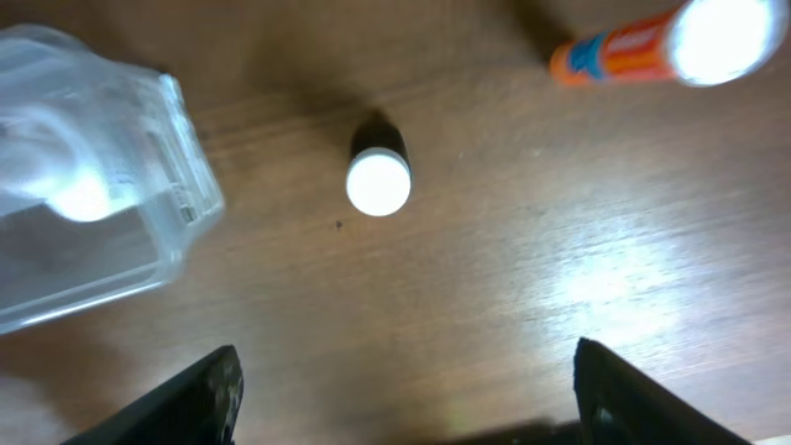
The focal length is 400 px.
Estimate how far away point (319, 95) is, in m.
0.280
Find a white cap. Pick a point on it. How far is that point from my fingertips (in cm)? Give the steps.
Where the fingertips would meet: at (391, 368), depth: about 9.5 cm
White cap: at (380, 177), depth: about 18.4 cm
Forward = object depth - fingertip depth = 18.4 - 9.5 = 8.9 cm
Right of the fingertips: about -0.5 cm
Down from the fingertips: about -5.5 cm
Straight-line distance = sqrt(forward^2 + right^2 + down^2) = sqrt(8.9^2 + (-0.5)^2 + (-5.5)^2) = 10.5 cm
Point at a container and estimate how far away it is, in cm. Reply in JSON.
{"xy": [111, 197], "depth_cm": 20.8}
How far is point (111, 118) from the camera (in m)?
0.198
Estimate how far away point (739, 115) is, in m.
0.282
